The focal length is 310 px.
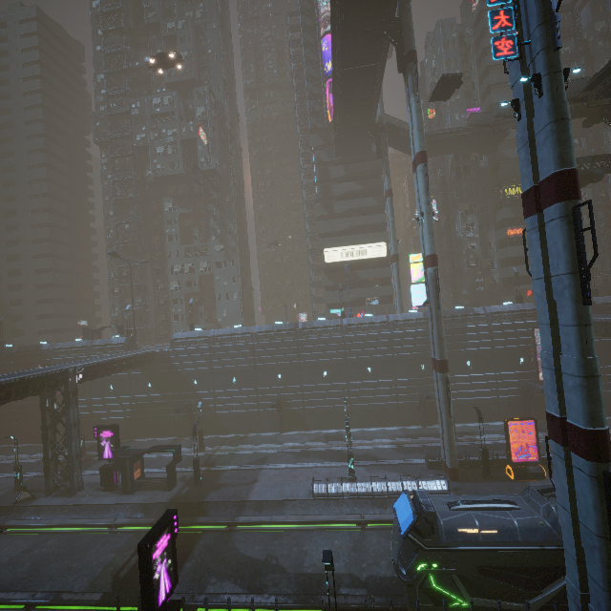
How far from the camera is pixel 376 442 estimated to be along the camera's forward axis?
34.4 metres

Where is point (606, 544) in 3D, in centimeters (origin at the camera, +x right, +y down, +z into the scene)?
(1013, 804, 1027)

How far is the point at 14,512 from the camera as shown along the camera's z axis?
27.5 metres

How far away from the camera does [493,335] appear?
3747cm

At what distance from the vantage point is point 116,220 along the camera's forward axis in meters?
56.0

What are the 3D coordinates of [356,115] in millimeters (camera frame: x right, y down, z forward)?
(6902, -25607, 41281)

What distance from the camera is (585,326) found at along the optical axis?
34.6 ft

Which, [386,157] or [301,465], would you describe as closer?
[301,465]

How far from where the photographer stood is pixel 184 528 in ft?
78.7

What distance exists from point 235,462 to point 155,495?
788cm

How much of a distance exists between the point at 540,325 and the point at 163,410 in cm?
4344

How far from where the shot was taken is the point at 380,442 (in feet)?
113

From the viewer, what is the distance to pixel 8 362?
44594 mm

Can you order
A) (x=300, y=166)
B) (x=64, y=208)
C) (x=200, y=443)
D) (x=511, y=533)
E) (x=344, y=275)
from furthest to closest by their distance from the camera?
(x=64, y=208), (x=300, y=166), (x=344, y=275), (x=200, y=443), (x=511, y=533)

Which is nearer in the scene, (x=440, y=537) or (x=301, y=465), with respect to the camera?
(x=440, y=537)

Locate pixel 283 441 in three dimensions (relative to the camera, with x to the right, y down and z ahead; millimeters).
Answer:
(-2717, 16477, 37000)

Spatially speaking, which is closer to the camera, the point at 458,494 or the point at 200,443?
the point at 458,494

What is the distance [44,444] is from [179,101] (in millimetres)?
56582

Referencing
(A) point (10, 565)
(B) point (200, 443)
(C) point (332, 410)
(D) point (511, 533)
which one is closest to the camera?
(D) point (511, 533)

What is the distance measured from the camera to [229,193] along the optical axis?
5638 centimetres

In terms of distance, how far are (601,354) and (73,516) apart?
189 ft

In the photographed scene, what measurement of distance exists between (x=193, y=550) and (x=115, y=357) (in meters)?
21.2

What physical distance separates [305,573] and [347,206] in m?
46.9
